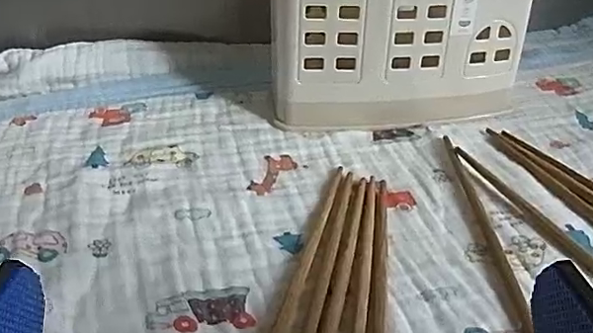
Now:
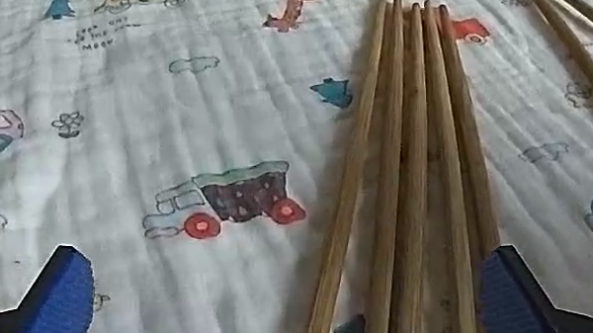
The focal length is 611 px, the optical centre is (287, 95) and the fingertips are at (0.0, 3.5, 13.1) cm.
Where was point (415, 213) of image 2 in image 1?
[330, 329]
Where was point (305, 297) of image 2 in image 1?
out of view
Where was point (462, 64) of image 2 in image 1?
[387, 227]
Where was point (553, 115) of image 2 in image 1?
[451, 266]
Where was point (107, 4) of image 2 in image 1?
[133, 160]
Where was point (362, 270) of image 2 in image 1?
out of view
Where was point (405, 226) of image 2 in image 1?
out of view
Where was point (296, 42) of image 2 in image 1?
[268, 204]
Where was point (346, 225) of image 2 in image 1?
out of view
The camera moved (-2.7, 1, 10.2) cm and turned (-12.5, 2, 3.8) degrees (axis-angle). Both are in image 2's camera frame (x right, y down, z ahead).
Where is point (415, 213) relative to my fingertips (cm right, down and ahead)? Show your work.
In image 1: (330, 329)
Lens distortion: noticeable, but triangulation still works here
Corrected for the turn = (330, 329) rotated by (12.5, -2, -3.8) degrees = (317, 183)
Parallax in x = 317 - 415 = -98 px
Pixels from centre = 317 - 287 = 30 px
Depth = (focal length × move right - pixels from centre × move ahead) / parallax = (611 × (-2.7) - 30 × 10.2) / (-98) = (-1649.7 - 306) / (-98) = -1955.7 / (-98) = 20.0 cm
Right of the camera ≈ 4.3 cm
Down from the camera ≈ 4.0 cm
Offset = (right, down, depth) - fingertips = (4.3, 4.0, 20.0) - (0.0, 3.5, 13.1) = (4.3, 0.5, 6.9) cm
Between the fingers? no
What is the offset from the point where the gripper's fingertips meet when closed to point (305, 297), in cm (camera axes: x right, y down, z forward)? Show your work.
In image 1: out of view, so can't triangulate
Depth by eye ≈ 18.0 cm
Right of the camera ≈ 0.5 cm
Down from the camera ≈ 6.2 cm
Offset = (right, down, depth) - fingertips = (0.5, 6.2, 18.0) - (0.0, 3.5, 13.1) = (0.5, 2.7, 4.9) cm
Between the fingers? no
